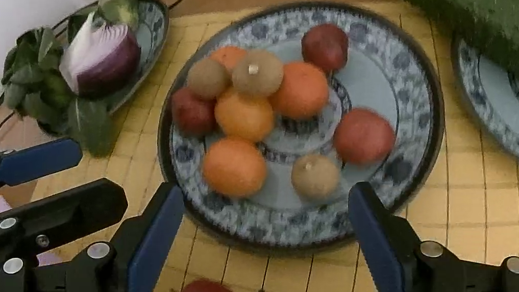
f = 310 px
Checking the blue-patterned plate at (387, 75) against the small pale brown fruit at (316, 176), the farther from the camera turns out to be the blue-patterned plate.
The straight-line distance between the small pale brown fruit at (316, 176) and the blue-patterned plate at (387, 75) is 3 inches.
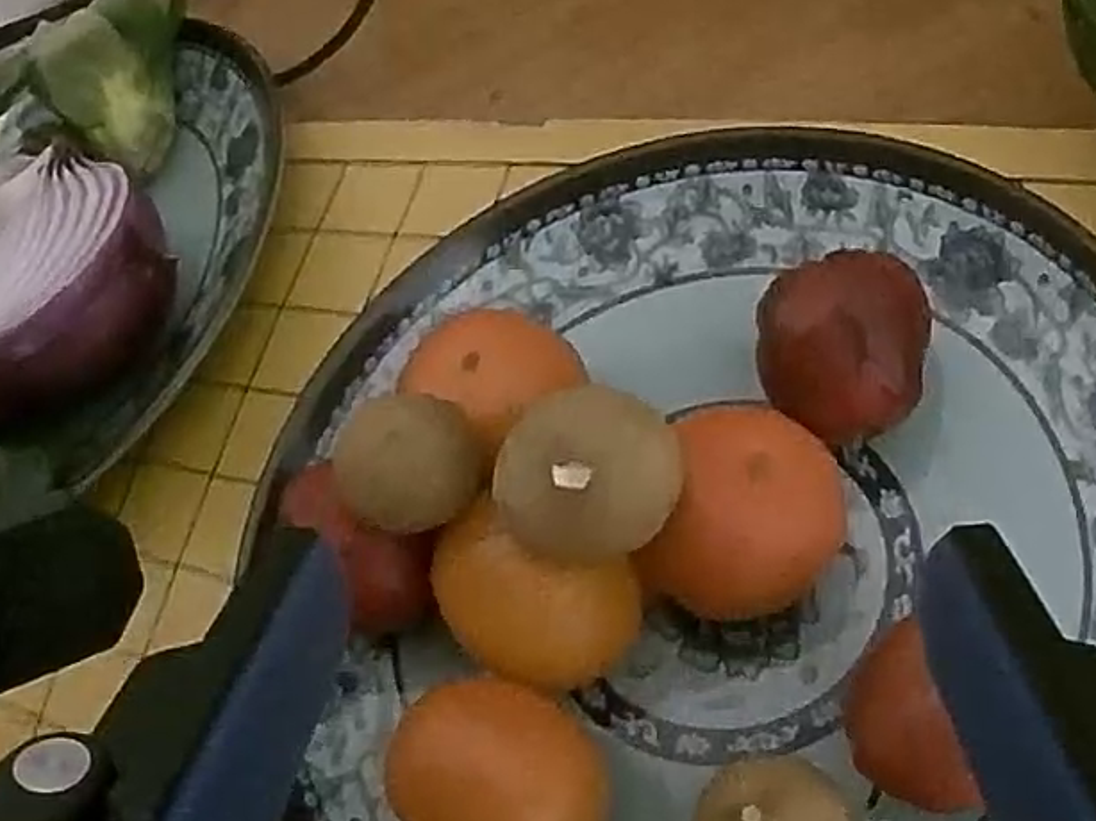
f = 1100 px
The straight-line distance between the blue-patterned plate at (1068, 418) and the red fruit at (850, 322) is 2 inches.
